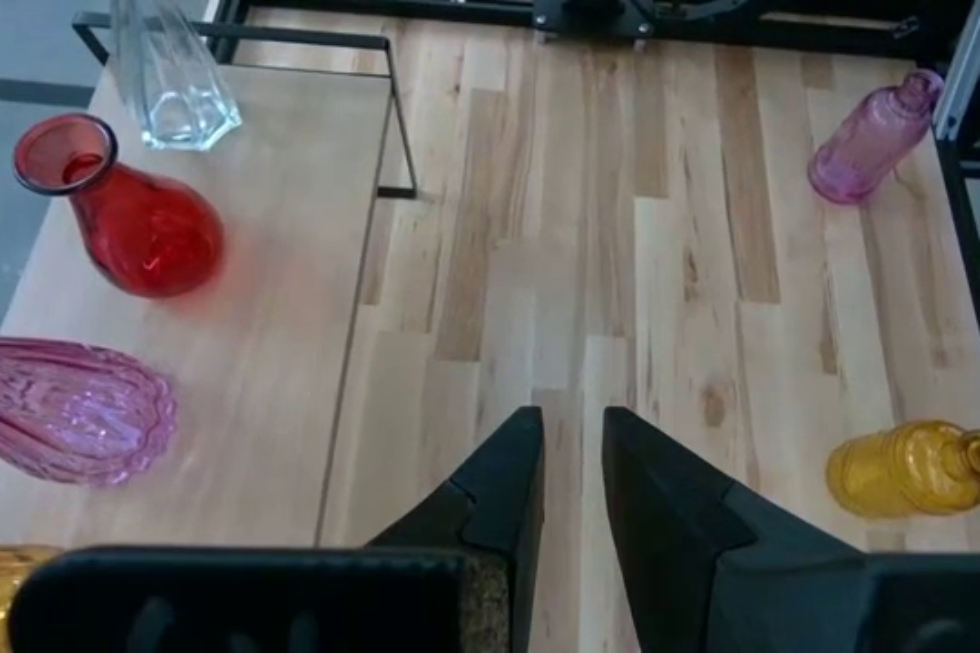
[request] If the right half of the photo were blacked out, could you still see the red vase located at [149, 224]?
[reply] Yes.
[request] To shift a digital zoom from framing the yellow vase located at [924, 468] to framing the red vase located at [149, 224], which horizontal direction must the view pan in the image, left or right?
[reply] Left.
[request] With view-space z negative in front of the camera, would the yellow vase located at [924, 468] or the pink vase located at [57, 401] have a z of greater magnitude? Answer the pink vase located at [57, 401] or the yellow vase located at [924, 468].
[reply] The yellow vase.
[request] If this photo were rotated 90 degrees counterclockwise, would the pink vase located at [57, 401] end up below or above the yellow vase located at [924, 468]?
[reply] Below.
[request] Which side of the photo, top or bottom, should a crop start from so that the yellow vase located at [924, 468] disappears before the red vase located at [149, 224]?
[reply] Bottom.
